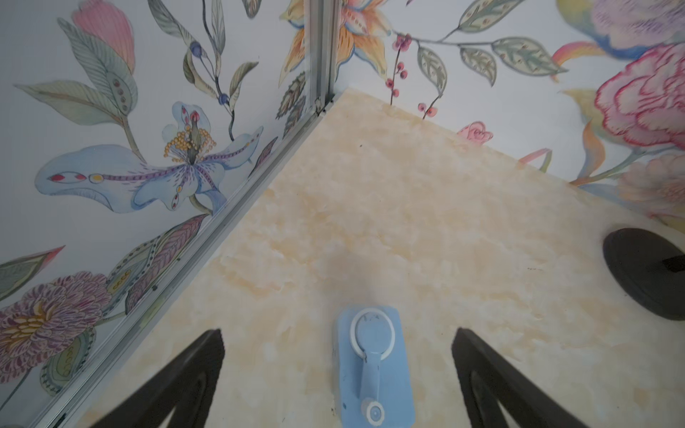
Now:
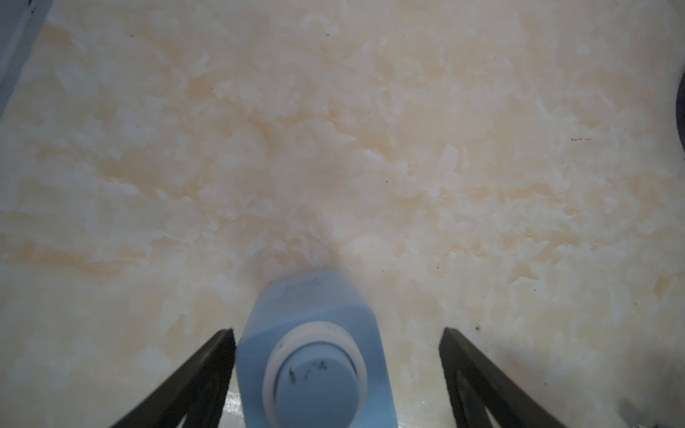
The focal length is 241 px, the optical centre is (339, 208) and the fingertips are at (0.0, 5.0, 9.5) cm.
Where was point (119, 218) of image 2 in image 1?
[273, 268]
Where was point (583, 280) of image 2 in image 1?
[561, 372]
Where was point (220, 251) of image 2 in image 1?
[315, 294]
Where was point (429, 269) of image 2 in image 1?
[436, 334]
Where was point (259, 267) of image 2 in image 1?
[333, 309]
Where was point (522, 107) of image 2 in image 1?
[490, 245]
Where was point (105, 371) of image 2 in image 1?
[245, 350]
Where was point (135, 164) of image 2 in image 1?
[286, 245]
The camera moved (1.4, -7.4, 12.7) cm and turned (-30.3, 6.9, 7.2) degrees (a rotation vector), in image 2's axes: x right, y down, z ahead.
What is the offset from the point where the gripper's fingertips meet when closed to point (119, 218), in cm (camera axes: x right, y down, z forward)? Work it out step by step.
Match in image 1: (273, 268)
Lens distortion: small
With the camera's turn undone = (273, 268) rotated by (30.3, -6.9, -7.2) degrees = (240, 148)
Parallax in x = 240 - 119 = 121 px
Pixels from centre = 240 - 339 = -99 px
Depth = (focal length * move right - pixels from centre * move ahead) / parallax = (241 * 1.4 - (-99) * 12.7) / 121 = (337.4 - (-1257.3)) / 121 = 1594.7 / 121 = 13.2 cm
Right of the camera = (x - centre x) * depth / focal length = (119 - 339) * 13.2 / 241 = -12.0 cm
Down from the camera = (y - centre y) * depth / focal length = (218 - 208) * 13.2 / 241 = 0.5 cm
Offset = (right, down, depth) - fingertips = (-12.0, 0.5, 13.2) - (0.0, 5.0, 9.5) = (-12.0, -4.5, 3.7) cm
Would closing now pinch that exact spot? no
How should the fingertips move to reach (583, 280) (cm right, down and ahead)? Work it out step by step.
Match in image 1: (561, 372)
Lens distortion: small
With the camera's turn undone = (561, 372) rotated by (30.3, -6.9, -7.2) degrees = (494, 198)
Parallax in x = 494 - 583 = -89 px
Pixels from centre = 494 - 339 = 155 px
Depth = (focal length * move right - pixels from centre * move ahead) / parallax = (241 * 1.4 - 155 * 12.7) / (-89) = (337.4 - 1968.5) / (-89) = -1631.1 / (-89) = 18.3 cm
Right of the camera ≈ 18.7 cm
Down from the camera ≈ 5.2 cm
Offset = (right, down, depth) - fingertips = (18.7, 5.2, 18.3) - (0.0, 5.0, 9.5) = (18.7, 0.2, 8.8) cm
Would closing now pinch that exact spot? no
